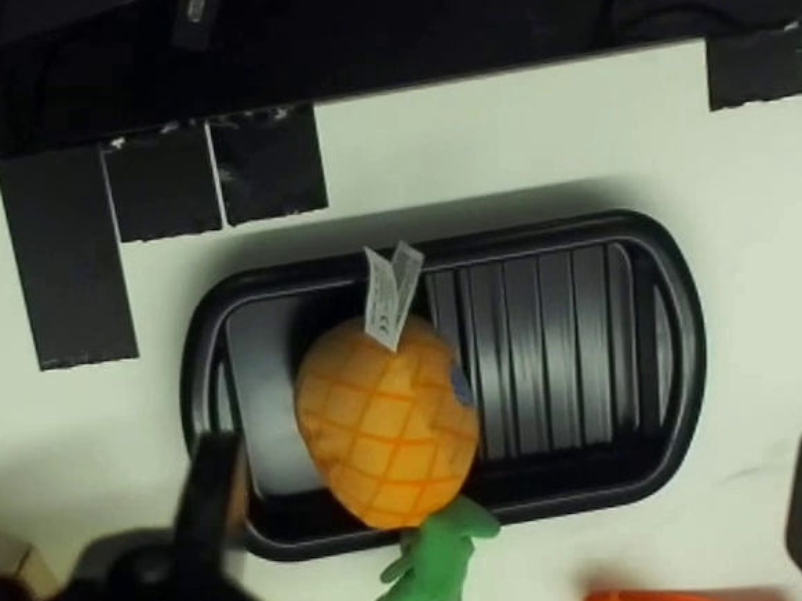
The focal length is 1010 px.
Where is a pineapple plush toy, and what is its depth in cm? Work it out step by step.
Location: (386, 403)
Edge pixels: (331, 492), (477, 434)
Size in the image = √((477 - 331)² + (492 - 434)²) = 157 px
Real size ≈ 7.2 cm
Distance from the camera = focal length · real size / size in the image = 1010 · 7.2 / 157 = 46.3 cm
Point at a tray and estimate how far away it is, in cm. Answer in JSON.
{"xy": [558, 299], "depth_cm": 51.1}
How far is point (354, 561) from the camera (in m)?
0.555
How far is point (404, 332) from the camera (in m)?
0.453
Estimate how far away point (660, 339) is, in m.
0.498
